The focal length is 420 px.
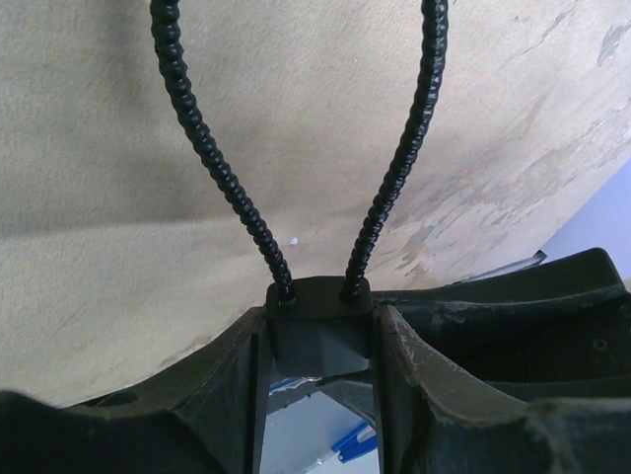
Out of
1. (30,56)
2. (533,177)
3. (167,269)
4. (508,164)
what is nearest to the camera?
(30,56)

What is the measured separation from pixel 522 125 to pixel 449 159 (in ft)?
0.213

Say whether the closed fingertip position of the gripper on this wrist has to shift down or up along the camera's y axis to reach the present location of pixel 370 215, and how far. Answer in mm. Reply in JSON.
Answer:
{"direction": "up", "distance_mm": 32}

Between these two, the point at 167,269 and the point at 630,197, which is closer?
the point at 167,269

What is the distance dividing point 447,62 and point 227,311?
0.156 m

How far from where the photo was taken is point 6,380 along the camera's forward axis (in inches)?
6.46

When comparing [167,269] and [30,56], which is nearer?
[30,56]

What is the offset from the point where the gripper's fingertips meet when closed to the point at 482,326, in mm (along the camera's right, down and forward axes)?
(70, 13, 32)

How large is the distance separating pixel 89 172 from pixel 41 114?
0.021 m

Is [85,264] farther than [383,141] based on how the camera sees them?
No

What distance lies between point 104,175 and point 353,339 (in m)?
0.087

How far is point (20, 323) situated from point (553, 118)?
31.2cm

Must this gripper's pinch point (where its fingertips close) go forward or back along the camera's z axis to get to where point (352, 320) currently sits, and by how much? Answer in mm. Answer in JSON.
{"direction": "back", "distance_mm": 20}

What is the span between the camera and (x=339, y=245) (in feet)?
0.772

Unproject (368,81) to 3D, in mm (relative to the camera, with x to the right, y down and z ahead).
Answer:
(19, -57, 154)

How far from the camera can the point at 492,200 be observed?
32.8 cm

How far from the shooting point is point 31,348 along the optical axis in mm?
158

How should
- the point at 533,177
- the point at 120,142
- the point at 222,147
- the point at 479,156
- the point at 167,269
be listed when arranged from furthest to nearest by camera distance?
the point at 533,177 → the point at 479,156 → the point at 167,269 → the point at 222,147 → the point at 120,142

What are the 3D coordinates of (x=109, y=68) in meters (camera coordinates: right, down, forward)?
(-0.048, -0.040, 0.103)

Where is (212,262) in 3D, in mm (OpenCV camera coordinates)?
(-43, 11, 181)

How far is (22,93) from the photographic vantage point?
0.097 metres

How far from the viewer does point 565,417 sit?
30mm

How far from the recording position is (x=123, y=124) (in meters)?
0.115

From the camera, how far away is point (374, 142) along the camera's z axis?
183mm

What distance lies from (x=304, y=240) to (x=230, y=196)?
4.00 inches

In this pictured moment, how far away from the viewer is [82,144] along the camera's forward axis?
113 millimetres

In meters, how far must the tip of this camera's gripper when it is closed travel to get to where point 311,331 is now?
0.020
